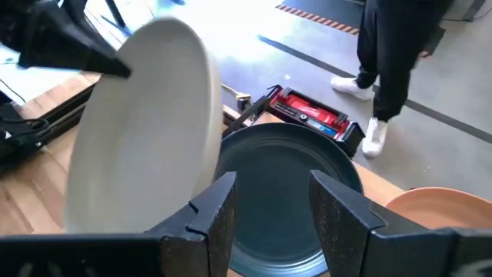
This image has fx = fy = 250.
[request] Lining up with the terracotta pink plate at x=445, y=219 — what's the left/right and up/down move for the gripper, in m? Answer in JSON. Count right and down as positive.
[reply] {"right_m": 0.210, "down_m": 0.129}
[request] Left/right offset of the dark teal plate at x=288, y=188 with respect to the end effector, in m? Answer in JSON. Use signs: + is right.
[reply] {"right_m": 0.036}
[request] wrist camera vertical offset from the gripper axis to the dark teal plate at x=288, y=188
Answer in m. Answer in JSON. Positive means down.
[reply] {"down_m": 0.113}
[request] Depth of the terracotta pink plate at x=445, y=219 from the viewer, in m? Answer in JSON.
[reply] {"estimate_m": 0.280}
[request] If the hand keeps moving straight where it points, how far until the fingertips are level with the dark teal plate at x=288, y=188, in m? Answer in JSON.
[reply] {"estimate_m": 0.175}
